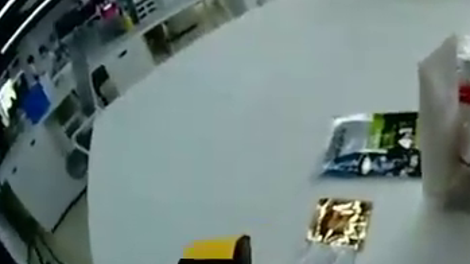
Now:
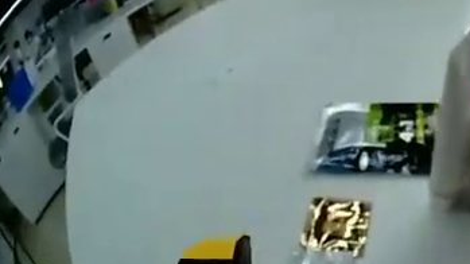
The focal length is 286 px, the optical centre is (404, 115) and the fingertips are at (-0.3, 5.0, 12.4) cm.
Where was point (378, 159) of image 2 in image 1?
[379, 164]
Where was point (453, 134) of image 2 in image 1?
[435, 137]
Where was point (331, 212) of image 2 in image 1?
[336, 210]
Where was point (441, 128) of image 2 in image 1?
[423, 133]
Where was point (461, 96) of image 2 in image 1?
[439, 102]
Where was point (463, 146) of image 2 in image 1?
[447, 148]
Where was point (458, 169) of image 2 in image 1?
[445, 170]
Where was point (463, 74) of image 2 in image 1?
[439, 83]
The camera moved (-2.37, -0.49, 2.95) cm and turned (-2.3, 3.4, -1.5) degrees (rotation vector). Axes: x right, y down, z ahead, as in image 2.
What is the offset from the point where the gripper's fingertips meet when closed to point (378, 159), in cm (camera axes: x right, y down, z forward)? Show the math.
In image 1: (379, 164)
Lens distortion: small
Without the rotation = (379, 164) rotated by (2.3, -3.4, 1.5) degrees = (361, 152)
Shift in x = 361 - 378 = -17 px
Pixels from centre = 361 - 404 = -43 px
Depth = (focal length * move right - pixels from centre * move ahead) / shift = (286 * (-2.37) - (-43) * 2.95) / (-17) = (-677.82 - (-126.85)) / (-17) = -550.97 / (-17) = 32.4 cm
Right of the camera ≈ -3.1 cm
Down from the camera ≈ 5.1 cm
From the fingertips = (right, down, depth) - fingertips = (-3.1, 5.1, 32.4) - (-0.3, 5.0, 12.4) = (-2.8, 0.1, 20.0) cm
Between the fingers? no
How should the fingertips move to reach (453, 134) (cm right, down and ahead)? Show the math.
In image 1: (435, 137)
Lens distortion: small
Without the rotation = (435, 137) rotated by (2.3, -3.4, 1.5) degrees = (417, 126)
Shift in x = 417 - 453 = -36 px
Pixels from centre = 417 - 404 = 13 px
Depth = (focal length * move right - pixels from centre * move ahead) / shift = (286 * (-2.37) - 13 * 2.95) / (-36) = (-677.82 - 38.35) / (-36) = -716.17 / (-36) = 19.9 cm
Right of the camera = (x - centre x) * depth / focal length = (453 - 404) * 19.9 / 286 = 3.4 cm
Down from the camera = (y - centre y) * depth / focal length = (134 - 115) * 19.9 / 286 = 1.3 cm
From the fingertips = (right, down, depth) - fingertips = (3.4, 1.3, 19.9) - (-0.3, 5.0, 12.4) = (3.7, -3.7, 7.5) cm
Between the fingers? no
